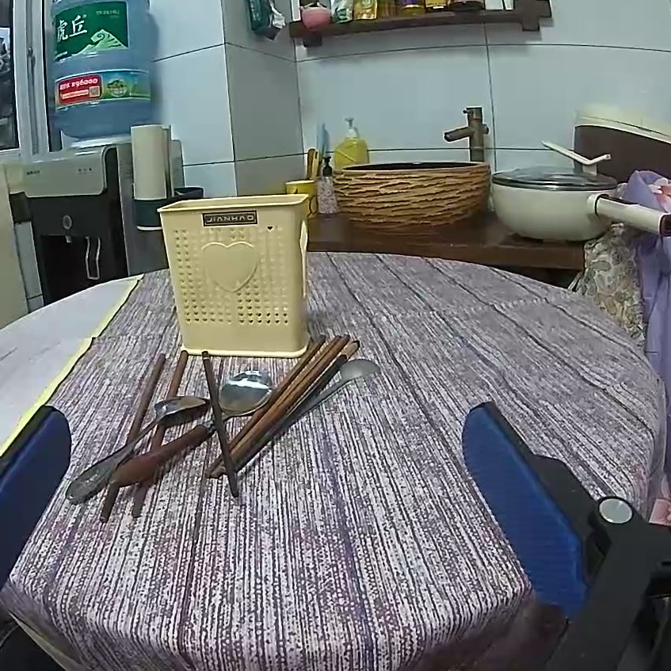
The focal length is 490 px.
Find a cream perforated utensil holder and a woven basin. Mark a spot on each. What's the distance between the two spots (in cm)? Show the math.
Cream perforated utensil holder: at (234, 253), depth ≈ 46.6 cm
Woven basin: at (398, 195), depth ≈ 98.1 cm
Difference across the image ≈ 33.4 cm
Depth difference = 98.1 − 46.6 = 51.5 cm
Distance = √(difference across the image² + depth difference²) = √(33.4² + 51.5²) = 61.4 cm
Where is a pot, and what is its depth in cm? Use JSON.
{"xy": [547, 202], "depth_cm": 79.8}
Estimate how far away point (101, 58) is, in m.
1.031
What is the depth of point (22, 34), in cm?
113.7
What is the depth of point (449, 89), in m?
1.252
